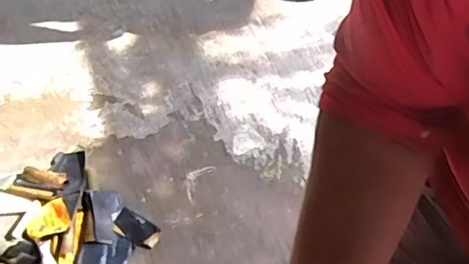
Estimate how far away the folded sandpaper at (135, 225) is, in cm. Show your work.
Opposite edges: (117, 215), (157, 243)
True size: about 12.3 cm
Size in the image = sqrt((157 - 117)^2 + (243 - 215)^2) = 49 px
Focal length: about 550 px
Distance = focal length * true size / size in the image = 550 * 12.3 / 49 = 138.1 cm
